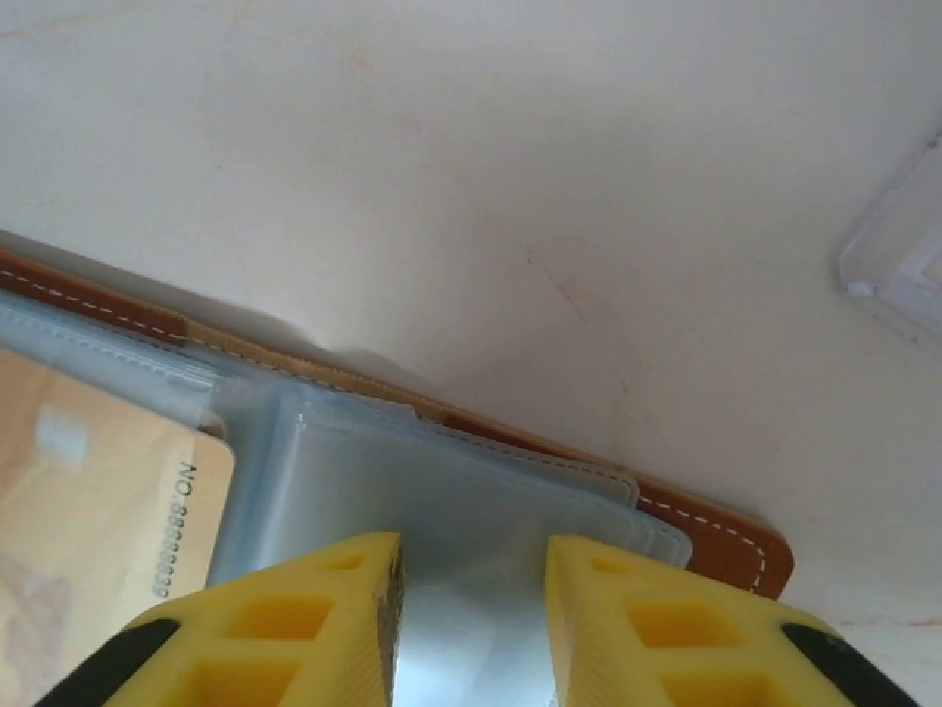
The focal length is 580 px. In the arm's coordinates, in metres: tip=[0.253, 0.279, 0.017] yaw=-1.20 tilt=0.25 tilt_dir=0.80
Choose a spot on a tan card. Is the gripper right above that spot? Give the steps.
Tan card: at (89, 503)
Spot straight below the gripper: (476, 560)
Gap right in the image ≈ -0.063 m
Gap up in the image ≈ 0.009 m
Image right, in the arm's axes = (cos(yaw), sin(yaw)) = (cos(-1.20), sin(-1.20)) = (0.362, -0.932)
Image up, in the arm's axes = (-sin(yaw), cos(yaw)) = (0.932, 0.362)
Move = gap right × image right + gap up × image up = -0.063 × (0.362, -0.932) + 0.009 × (0.932, 0.362) = (-0.014, 0.062) m
Goal = tip + move = (0.253, 0.279) + (-0.014, 0.062) = (0.239, 0.341) m
Length of the move = √((-0.014)² + 0.062²) = 0.064 m
Lined up (within 0.02 m)? 0.064 ≥ 0.02, so no
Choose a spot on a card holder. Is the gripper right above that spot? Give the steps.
Card holder: at (729, 538)
Spot straight below the gripper: (476, 560)
Gap right in the image ≈ 0.039 m
Gap up in the image ≈ 0.006 m
Image right, in the arm's axes = (cos(yaw), sin(yaw)) = (cos(-1.20), sin(-1.20)) = (0.362, -0.932)
Image up, in the arm's axes = (-sin(yaw), cos(yaw)) = (0.932, 0.362)
Move = gap right × image right + gap up × image up = 0.039 × (0.362, -0.932) + 0.006 × (0.932, 0.362) = (0.020, -0.034) m
Goal = tip + move = (0.253, 0.279) + (0.020, -0.034) = (0.273, 0.245) m
Length of the move = √(0.020² + (-0.034)²) = 0.039 m
Lined up (within 0.02 m)? 0.039 ≥ 0.02, so no
